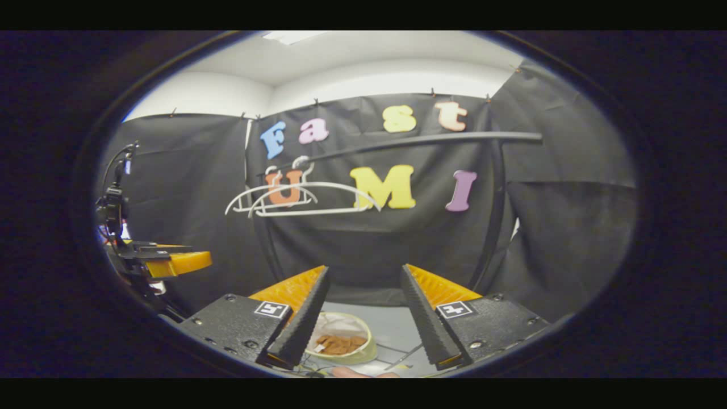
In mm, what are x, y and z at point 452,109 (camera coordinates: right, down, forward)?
(529, -739, 693)

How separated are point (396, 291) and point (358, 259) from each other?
458 millimetres

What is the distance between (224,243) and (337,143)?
1.172 meters

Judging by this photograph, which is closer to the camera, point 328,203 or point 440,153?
point 440,153

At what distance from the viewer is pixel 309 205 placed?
111.6 cm

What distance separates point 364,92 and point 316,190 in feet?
2.676

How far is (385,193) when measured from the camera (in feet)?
3.283

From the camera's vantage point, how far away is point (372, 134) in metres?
0.887

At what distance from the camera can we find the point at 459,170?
0.826 m

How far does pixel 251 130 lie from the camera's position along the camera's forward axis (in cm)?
79.6

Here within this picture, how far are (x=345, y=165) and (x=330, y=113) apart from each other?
41.9 cm

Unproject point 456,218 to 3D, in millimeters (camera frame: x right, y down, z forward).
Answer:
(556, 1, 919)

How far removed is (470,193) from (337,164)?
825 mm

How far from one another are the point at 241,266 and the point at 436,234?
151.4 centimetres

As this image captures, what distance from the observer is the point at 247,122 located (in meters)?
0.738

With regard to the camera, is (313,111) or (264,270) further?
(264,270)

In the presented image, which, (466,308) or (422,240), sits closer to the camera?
(466,308)

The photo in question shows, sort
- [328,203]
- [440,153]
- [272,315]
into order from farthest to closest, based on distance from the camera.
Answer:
[328,203] > [440,153] > [272,315]

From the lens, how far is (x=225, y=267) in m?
1.006

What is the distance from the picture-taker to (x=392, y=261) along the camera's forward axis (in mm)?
1165

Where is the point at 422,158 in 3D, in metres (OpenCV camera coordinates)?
(0.325, -0.379, 0.864)

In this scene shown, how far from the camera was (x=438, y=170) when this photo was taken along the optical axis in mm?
875

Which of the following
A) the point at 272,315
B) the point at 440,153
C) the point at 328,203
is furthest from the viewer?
the point at 328,203
